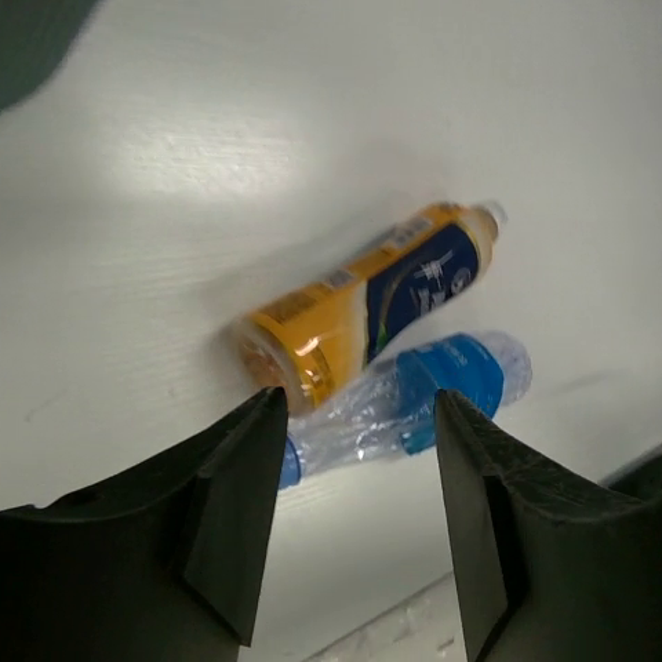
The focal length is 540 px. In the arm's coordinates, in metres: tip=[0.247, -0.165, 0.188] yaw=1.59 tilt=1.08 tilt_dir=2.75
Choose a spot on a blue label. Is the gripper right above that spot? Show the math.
Blue label: at (439, 268)
Spot straight below the gripper: (170, 382)
Error right in the picture ≈ 0.143 m
Error up in the picture ≈ 0.069 m
Picture right, in the arm's axes = (cos(yaw), sin(yaw)) = (cos(1.59), sin(1.59)) = (-0.019, 1.000)
Picture up, in the arm's axes = (-sin(yaw), cos(yaw)) = (-1.000, -0.019)
Move = error right · picture right + error up · picture up = 0.143 · (-0.019, 1.000) + 0.069 · (-1.000, -0.019) = (-0.072, 0.142) m
New position = tip + move = (0.247, -0.165) + (-0.072, 0.142) = (0.175, -0.023) m
Distance to move = √((-0.072)² + 0.142²) = 0.159 m
Lined up (within 0.02 m)? 0.159 ≥ 0.02, so no
